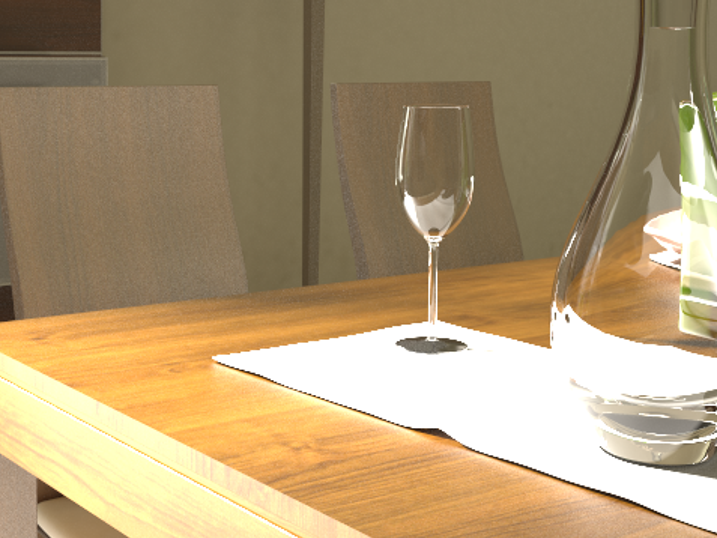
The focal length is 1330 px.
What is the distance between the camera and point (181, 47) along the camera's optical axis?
154 inches

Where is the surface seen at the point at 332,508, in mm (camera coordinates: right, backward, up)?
(-17, -861, -151)

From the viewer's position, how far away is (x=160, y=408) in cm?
108

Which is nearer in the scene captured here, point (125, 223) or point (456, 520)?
point (456, 520)

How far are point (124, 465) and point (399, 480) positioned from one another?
10.5 inches

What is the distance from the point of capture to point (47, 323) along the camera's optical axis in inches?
54.0

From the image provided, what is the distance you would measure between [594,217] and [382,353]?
1.22ft

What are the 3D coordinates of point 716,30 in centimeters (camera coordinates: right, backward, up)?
(145, -544, 97)

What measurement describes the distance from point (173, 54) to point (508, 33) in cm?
138

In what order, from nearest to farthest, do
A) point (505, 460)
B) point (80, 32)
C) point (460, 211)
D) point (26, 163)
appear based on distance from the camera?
point (505, 460)
point (460, 211)
point (26, 163)
point (80, 32)

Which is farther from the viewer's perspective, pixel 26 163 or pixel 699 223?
pixel 26 163

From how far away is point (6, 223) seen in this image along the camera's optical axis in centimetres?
177

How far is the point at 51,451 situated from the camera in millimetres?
1185

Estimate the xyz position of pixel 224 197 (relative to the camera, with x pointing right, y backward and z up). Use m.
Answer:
(-0.20, -1.97, 0.11)

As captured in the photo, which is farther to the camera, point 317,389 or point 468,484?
point 317,389

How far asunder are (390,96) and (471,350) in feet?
3.21

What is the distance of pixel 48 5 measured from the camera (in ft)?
11.8

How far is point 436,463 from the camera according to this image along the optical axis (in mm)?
957

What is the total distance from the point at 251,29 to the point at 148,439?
10.4 feet

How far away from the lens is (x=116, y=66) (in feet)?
12.5

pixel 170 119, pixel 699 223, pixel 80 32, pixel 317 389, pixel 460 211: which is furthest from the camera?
pixel 80 32

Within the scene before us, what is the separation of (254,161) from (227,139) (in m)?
0.12

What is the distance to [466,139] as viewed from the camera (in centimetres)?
125
